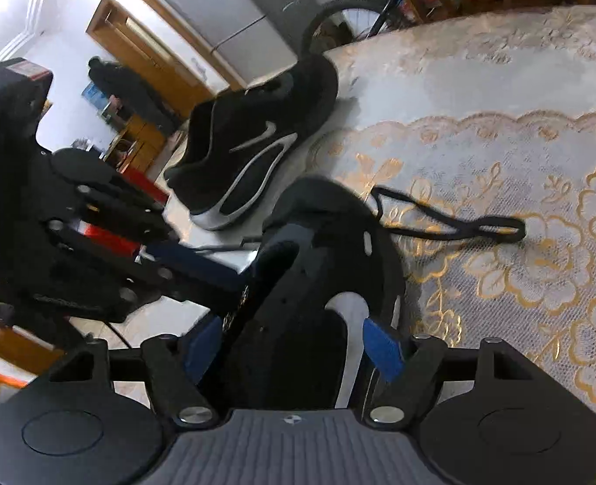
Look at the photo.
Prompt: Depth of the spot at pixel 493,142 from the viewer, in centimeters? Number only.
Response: 24.4

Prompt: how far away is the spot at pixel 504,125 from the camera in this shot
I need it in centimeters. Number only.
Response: 24.4

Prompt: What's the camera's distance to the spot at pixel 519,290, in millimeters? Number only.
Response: 178

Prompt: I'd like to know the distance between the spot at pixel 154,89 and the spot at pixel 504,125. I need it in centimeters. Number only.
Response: 368.6

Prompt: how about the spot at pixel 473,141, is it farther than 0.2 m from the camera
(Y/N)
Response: Y

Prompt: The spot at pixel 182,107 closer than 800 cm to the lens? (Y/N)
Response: Y

